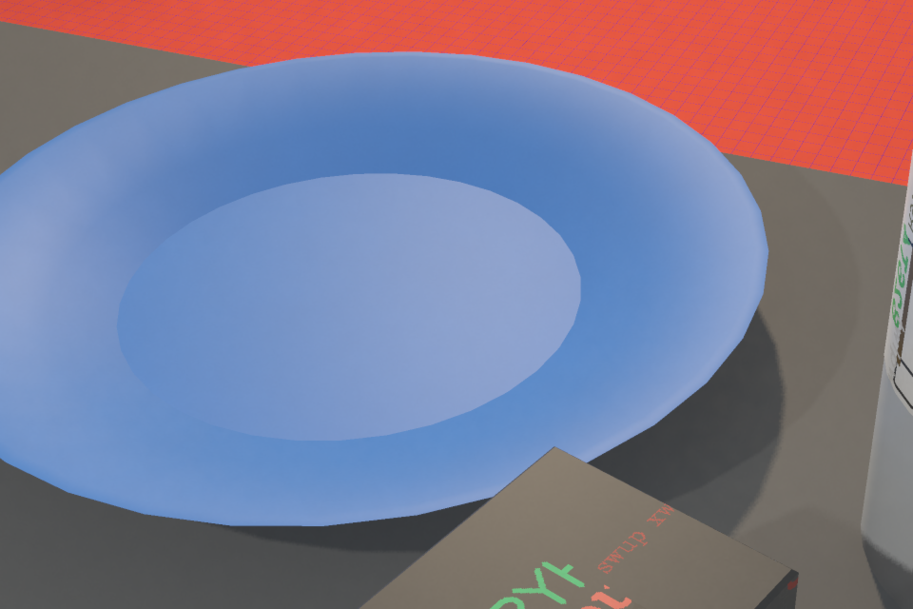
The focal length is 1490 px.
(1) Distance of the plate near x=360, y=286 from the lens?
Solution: Approx. 0.34 m.
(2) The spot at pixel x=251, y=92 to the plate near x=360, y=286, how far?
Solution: Approx. 0.08 m.
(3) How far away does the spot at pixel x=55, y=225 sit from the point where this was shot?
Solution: Approx. 0.36 m.
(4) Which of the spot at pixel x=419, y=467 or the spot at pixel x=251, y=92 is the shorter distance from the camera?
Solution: The spot at pixel x=419, y=467.
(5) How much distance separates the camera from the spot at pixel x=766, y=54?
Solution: Approx. 2.29 m.
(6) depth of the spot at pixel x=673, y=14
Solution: Approx. 2.42 m.
